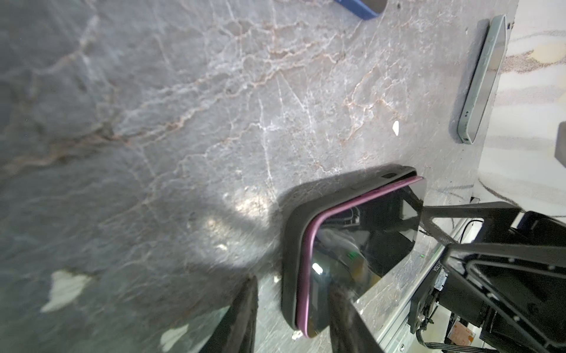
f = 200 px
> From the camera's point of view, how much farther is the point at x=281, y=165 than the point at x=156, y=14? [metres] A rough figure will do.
approximately 0.04 metres
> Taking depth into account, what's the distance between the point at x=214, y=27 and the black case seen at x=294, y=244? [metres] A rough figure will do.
approximately 0.09 metres
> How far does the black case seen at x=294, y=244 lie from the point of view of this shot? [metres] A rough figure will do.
approximately 0.10 metres
